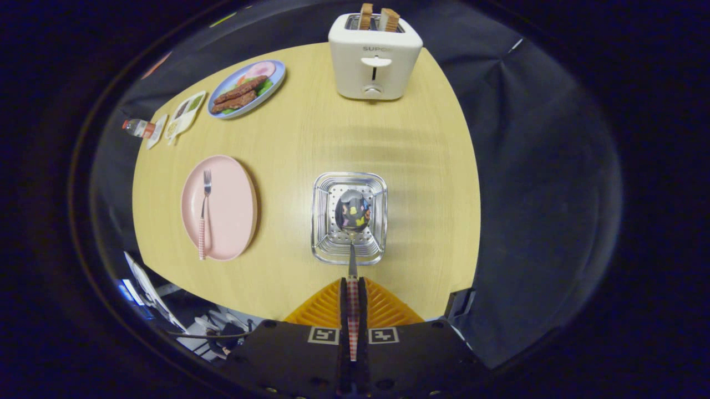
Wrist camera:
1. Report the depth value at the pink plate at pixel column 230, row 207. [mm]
about 263 mm
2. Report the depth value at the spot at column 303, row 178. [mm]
about 278 mm
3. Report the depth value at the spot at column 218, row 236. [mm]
about 255 mm
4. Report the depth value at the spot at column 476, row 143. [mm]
about 437 mm
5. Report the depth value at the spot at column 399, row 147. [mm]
about 288 mm
